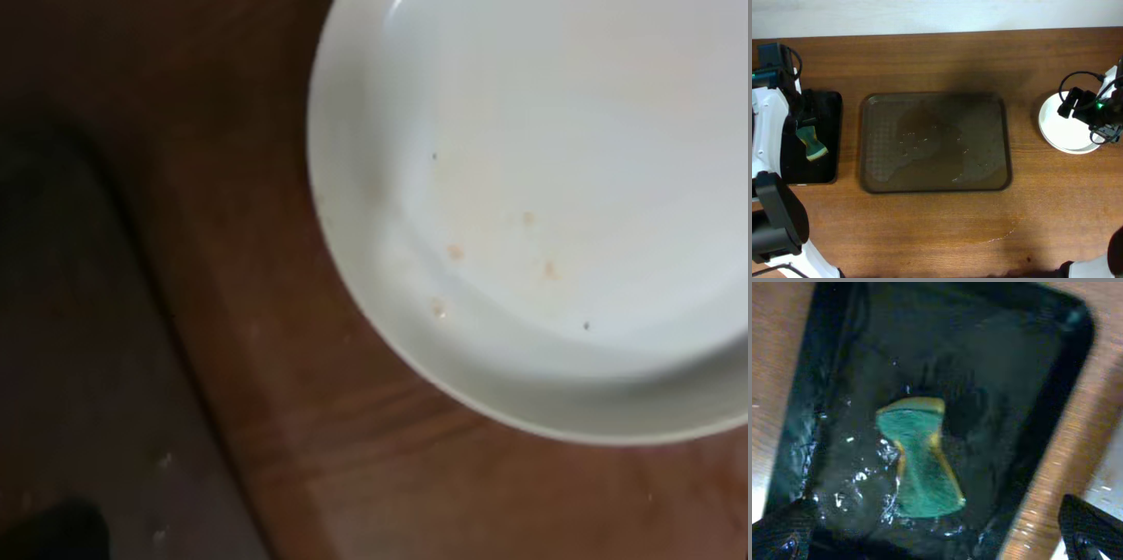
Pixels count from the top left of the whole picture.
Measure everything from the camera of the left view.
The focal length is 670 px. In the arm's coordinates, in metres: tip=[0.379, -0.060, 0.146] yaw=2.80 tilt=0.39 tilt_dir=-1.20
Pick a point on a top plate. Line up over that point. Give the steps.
Top plate: at (658, 150)
Going straight down, the gripper lands at: (535, 337)
Gap right in the image: about 0.038 m
Gap up in the image: about 0.063 m
Image right, in the arm's axes = (cos(yaw), sin(yaw)) = (cos(2.80), sin(2.80)) = (-0.942, 0.335)
Image up, in the arm's axes = (-sin(yaw), cos(yaw)) = (-0.335, -0.942)
Move = gap right * image right + gap up * image up = 0.038 * (-0.942, 0.335) + 0.063 * (-0.335, -0.942) = (-0.057, -0.047) m
New position = tip + move = (0.379, -0.060) + (-0.057, -0.047) = (0.322, -0.107) m
Length of the move = sqrt((-0.057)^2 + (-0.047)^2) = 0.074 m
Already lined up (within 0.02 m)? 0.074 >= 0.02, so no
